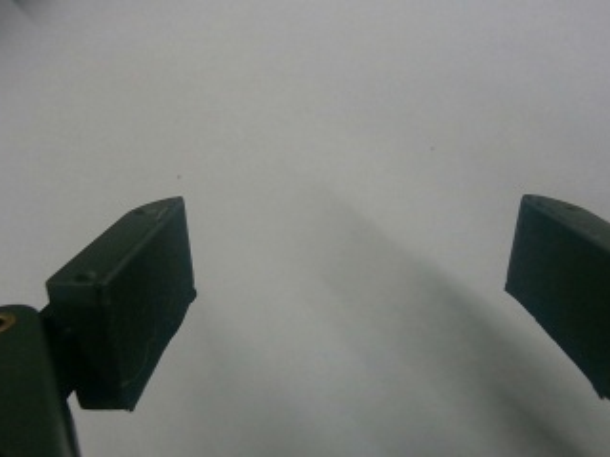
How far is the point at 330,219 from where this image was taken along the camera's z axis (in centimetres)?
15.7

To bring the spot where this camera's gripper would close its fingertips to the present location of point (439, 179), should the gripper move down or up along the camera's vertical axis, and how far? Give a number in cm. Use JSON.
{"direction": "up", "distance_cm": 2.4}

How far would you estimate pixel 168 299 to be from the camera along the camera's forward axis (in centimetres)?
8.9

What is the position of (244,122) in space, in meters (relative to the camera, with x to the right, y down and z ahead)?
(-0.028, -0.049, 0.195)

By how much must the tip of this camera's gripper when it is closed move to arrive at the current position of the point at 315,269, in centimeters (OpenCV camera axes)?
(-0.9, 0.8, 3.7)

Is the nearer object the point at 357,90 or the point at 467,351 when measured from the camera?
the point at 467,351

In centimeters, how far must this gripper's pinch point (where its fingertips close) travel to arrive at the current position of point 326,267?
3.7

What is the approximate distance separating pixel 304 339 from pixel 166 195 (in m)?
0.095

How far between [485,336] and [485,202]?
1.82 inches

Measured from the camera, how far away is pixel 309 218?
16.0 centimetres

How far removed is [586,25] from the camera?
161 mm

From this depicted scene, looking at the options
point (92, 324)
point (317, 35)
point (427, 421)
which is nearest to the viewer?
point (92, 324)

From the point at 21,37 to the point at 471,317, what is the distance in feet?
1.167

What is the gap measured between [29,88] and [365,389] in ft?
0.912

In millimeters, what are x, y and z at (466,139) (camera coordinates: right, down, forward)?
(61, -34, 155)

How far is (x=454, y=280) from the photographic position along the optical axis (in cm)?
13.2

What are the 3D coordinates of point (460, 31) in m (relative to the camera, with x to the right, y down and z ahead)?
(0.069, -0.088, 0.181)

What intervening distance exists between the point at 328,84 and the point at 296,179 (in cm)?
5.2

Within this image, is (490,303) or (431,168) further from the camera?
(431,168)

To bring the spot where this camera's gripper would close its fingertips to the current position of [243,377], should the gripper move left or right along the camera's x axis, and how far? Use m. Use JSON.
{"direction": "left", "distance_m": 0.034}

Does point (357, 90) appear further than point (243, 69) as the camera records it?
No

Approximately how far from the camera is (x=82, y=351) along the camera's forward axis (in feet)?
0.227

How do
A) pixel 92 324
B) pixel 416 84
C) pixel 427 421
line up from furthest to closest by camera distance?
1. pixel 416 84
2. pixel 427 421
3. pixel 92 324

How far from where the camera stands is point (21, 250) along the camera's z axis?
201 millimetres

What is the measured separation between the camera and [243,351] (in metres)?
0.144

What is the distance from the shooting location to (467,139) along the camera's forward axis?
0.154 meters

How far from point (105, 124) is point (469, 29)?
189 mm
